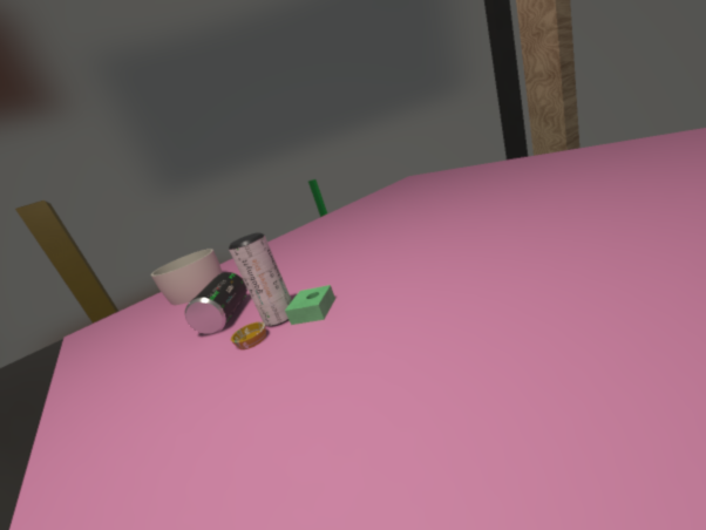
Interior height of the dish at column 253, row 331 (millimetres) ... 12
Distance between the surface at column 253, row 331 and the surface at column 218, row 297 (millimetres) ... 95
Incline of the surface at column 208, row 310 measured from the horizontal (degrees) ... 89
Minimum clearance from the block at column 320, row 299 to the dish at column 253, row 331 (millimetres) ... 34
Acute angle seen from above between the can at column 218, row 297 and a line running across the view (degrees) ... 89
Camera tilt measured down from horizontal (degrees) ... 19
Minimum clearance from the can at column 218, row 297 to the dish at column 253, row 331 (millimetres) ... 56
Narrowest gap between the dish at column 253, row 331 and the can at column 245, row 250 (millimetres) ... 7
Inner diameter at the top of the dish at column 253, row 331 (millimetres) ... 44
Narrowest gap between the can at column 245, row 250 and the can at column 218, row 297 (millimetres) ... 61
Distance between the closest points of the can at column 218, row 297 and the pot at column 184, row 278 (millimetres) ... 133
